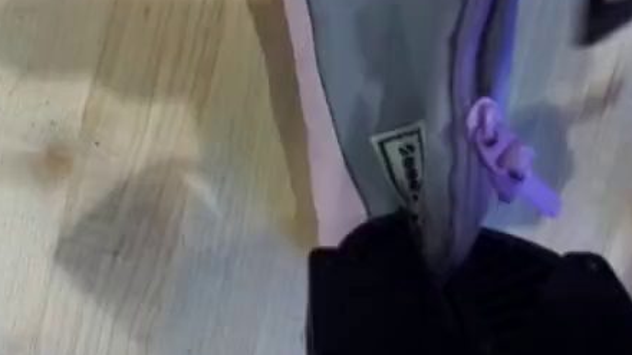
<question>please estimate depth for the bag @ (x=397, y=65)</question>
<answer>Around 7.1in</answer>
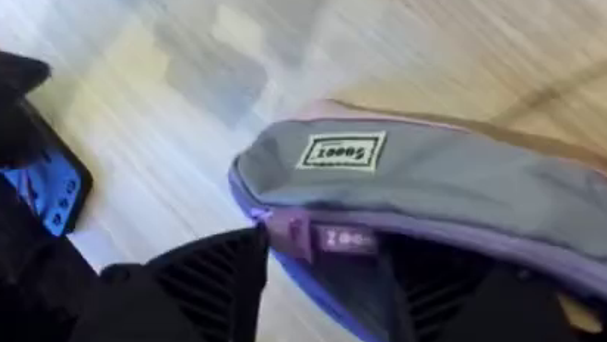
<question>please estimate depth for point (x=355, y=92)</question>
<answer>Around 11.2in</answer>
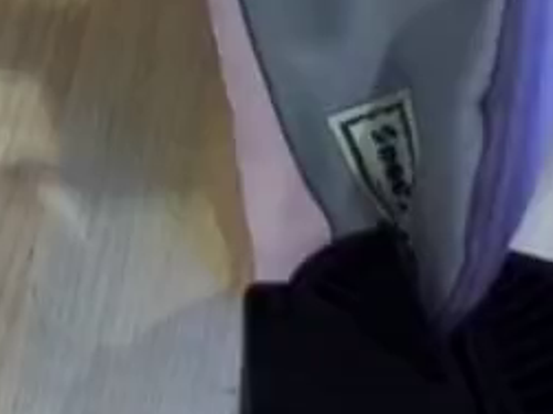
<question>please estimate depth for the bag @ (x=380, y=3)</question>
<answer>Around 7.1in</answer>
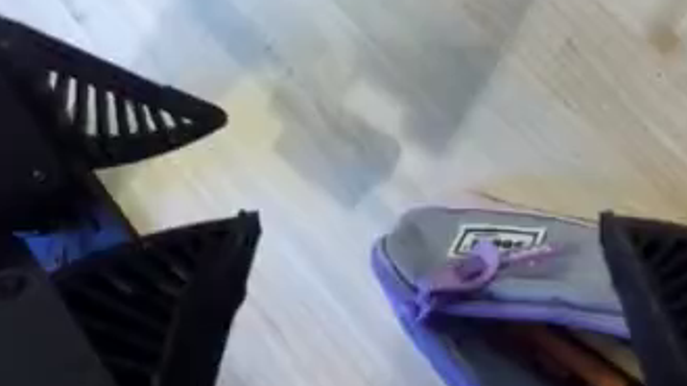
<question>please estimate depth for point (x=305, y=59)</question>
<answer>Around 17.0in</answer>
